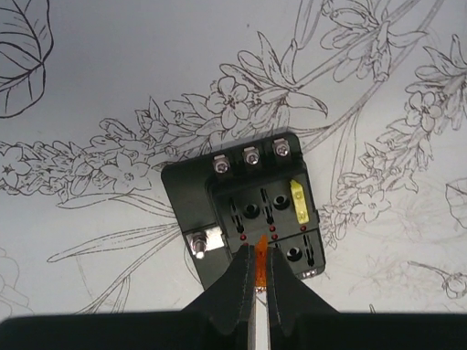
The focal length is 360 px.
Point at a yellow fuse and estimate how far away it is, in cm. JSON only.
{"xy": [296, 193], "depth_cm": 16.4}
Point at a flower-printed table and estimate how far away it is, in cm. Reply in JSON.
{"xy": [83, 72], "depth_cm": 15.7}
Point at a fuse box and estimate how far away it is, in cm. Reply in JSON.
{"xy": [248, 205], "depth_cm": 17.2}
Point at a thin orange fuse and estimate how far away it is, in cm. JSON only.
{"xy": [262, 257], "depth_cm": 13.3}
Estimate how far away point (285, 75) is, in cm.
17.0
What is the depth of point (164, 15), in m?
0.154
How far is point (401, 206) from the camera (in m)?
0.208
